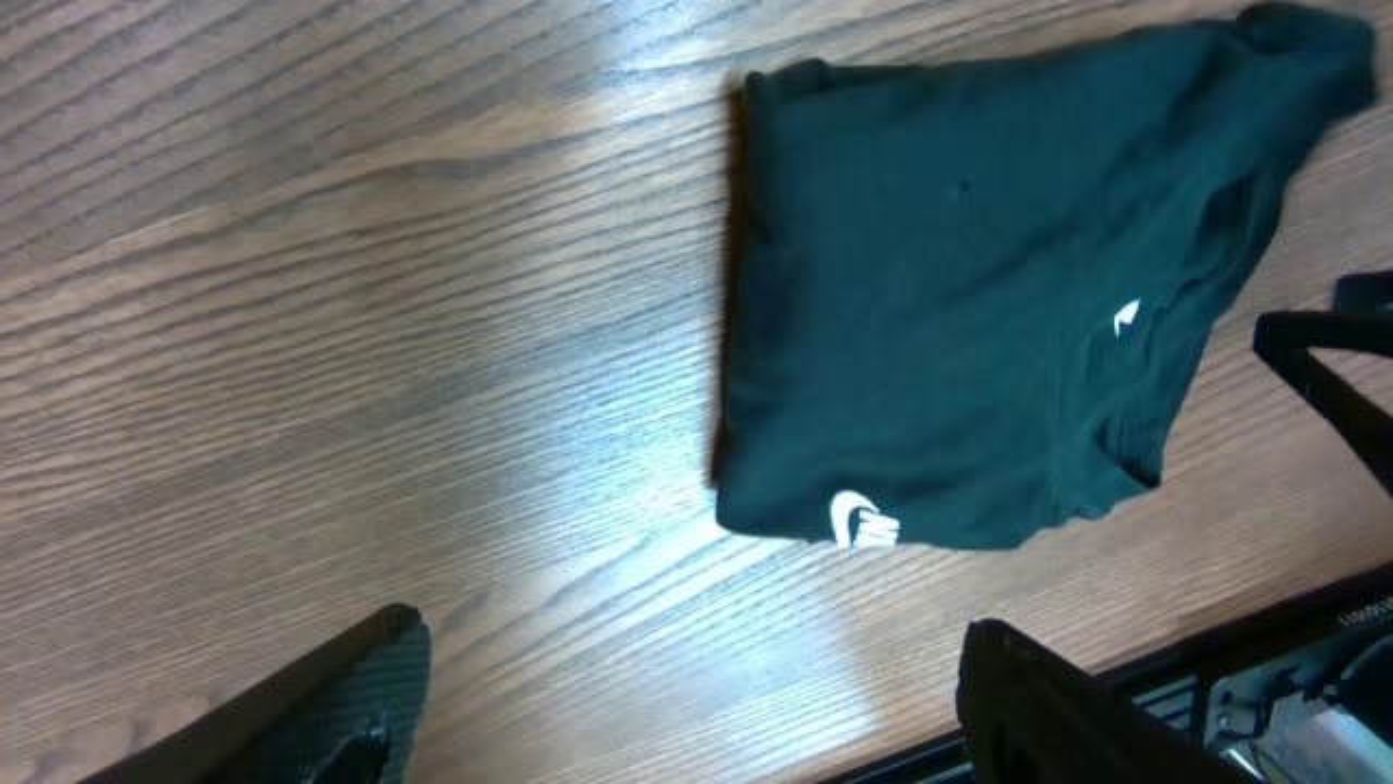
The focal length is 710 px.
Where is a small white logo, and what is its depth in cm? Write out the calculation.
Position in the image: (858, 519)
Endpoints: (832, 519), (887, 517)
Span in pixels = sqrt((887 - 832)**2 + (519 - 517)**2) = 55 px
Physical span ~ 2.2 cm
Distance from the camera = focal length * physical span / span in pixels = 710 * 2.2 / 55 = 28.4 cm
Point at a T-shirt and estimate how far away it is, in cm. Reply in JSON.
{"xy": [1013, 210], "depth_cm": 22.9}
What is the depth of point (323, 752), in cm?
7.1
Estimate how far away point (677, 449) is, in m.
0.267
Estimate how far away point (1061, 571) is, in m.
0.344
